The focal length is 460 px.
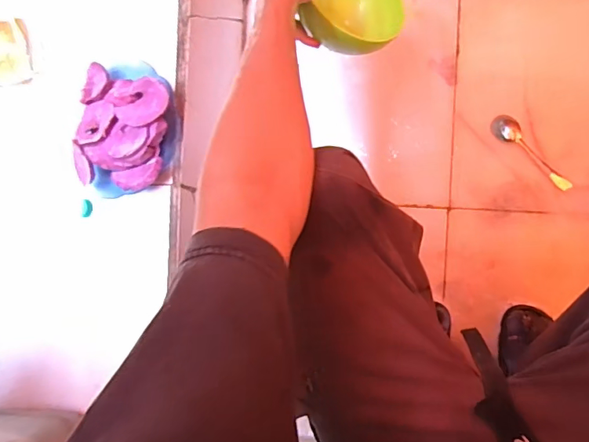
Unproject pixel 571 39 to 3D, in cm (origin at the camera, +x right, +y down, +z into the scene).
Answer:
(46.9, -31.1, 71.1)

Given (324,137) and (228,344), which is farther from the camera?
(324,137)

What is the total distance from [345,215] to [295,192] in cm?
5.7

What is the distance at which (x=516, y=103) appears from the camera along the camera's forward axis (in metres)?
0.717

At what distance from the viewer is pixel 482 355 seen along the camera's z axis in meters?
0.532

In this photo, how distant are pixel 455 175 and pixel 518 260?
17.7cm

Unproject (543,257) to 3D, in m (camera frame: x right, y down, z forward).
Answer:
(0.408, 0.059, 0.695)

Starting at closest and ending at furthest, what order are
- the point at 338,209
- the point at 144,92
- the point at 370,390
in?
1. the point at 338,209
2. the point at 370,390
3. the point at 144,92

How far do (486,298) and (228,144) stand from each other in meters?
0.571

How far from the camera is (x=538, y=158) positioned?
69.8 cm

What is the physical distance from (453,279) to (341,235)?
1.454ft

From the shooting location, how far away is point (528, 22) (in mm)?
717

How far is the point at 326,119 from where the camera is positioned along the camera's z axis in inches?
30.01

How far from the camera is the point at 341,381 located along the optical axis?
0.407 m

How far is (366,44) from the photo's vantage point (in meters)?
0.573

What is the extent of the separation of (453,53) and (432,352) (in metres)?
0.549

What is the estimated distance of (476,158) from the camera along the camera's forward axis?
732 mm

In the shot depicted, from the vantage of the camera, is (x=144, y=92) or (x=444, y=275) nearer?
(x=144, y=92)

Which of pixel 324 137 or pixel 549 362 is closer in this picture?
pixel 549 362

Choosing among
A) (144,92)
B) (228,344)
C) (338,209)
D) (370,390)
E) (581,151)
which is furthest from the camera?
(581,151)

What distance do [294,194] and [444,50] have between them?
0.563m

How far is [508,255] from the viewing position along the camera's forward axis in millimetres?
718

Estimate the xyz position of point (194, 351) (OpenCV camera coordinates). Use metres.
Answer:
(-0.047, 0.065, 0.242)
